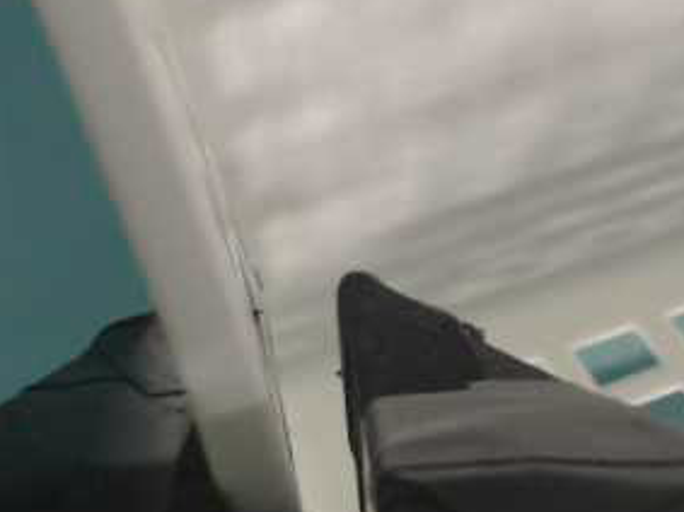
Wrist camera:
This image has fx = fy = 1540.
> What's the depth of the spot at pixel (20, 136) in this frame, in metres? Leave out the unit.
0.230
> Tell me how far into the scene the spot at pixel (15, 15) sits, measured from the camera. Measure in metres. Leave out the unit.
0.222
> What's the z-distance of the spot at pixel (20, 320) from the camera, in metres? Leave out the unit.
0.243
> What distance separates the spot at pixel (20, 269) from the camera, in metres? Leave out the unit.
0.239
